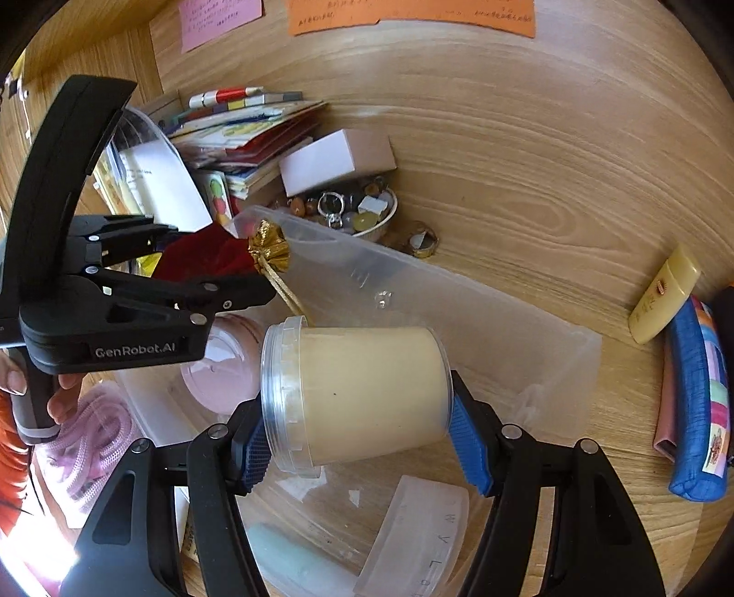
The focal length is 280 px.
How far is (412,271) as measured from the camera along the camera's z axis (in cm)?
15.3

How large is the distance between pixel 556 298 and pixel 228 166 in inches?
12.11

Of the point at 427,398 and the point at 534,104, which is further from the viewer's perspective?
the point at 534,104

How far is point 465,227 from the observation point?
9.85 inches

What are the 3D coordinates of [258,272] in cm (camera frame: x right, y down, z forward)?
(-5.8, -1.8, 14.9)

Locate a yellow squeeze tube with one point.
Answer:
(665, 299)

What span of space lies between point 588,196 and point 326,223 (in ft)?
0.725

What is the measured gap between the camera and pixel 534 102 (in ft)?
0.461

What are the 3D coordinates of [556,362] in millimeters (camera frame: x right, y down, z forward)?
(108, 32, 129)

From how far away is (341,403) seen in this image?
0.088m

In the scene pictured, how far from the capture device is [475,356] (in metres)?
0.174

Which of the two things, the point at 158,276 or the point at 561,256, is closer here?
the point at 158,276

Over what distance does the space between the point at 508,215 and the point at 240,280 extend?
0.726 feet

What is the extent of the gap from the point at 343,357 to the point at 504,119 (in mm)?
210

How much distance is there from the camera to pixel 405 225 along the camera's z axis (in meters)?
0.275

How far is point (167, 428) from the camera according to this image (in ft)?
0.539

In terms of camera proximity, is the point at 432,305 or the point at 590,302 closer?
the point at 432,305

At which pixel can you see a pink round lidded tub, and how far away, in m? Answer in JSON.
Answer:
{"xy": [220, 368], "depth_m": 0.145}

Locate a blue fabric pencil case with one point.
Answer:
[697,404]

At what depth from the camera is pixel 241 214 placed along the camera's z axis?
0.205m
